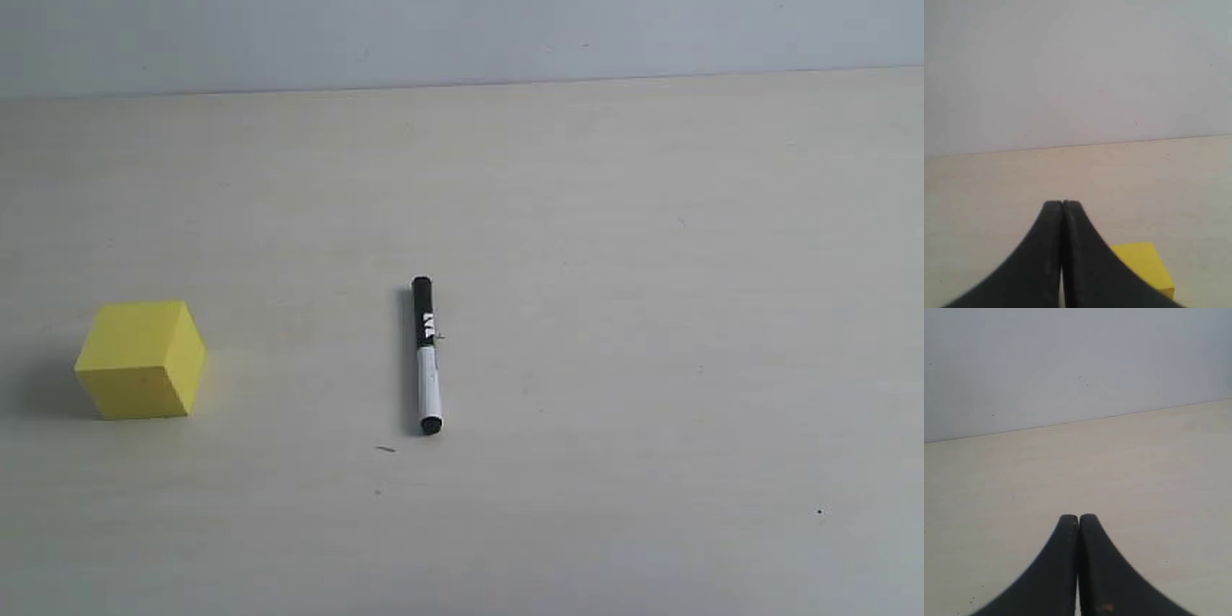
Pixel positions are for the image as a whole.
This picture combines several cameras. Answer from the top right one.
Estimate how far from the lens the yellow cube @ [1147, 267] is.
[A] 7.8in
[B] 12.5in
[B]

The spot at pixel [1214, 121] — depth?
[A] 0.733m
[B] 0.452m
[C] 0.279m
[A]

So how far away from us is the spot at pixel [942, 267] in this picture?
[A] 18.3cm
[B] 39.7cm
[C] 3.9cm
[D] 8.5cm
[B]

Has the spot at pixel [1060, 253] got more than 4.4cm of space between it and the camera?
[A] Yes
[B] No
[A]

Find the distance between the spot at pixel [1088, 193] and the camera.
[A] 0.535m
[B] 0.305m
[A]

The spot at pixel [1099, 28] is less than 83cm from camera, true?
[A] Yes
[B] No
[A]

